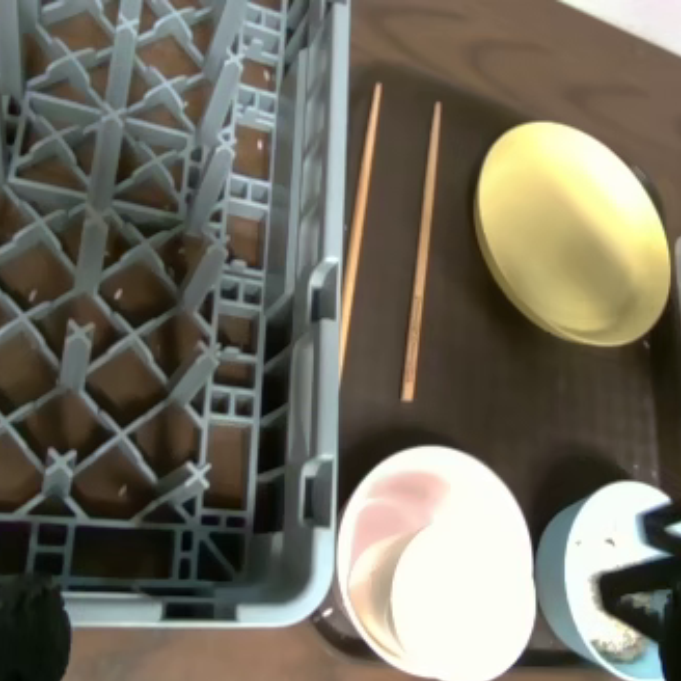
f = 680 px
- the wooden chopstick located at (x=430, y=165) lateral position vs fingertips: Right 5.4 cm
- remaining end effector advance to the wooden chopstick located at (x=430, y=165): 43.8 cm
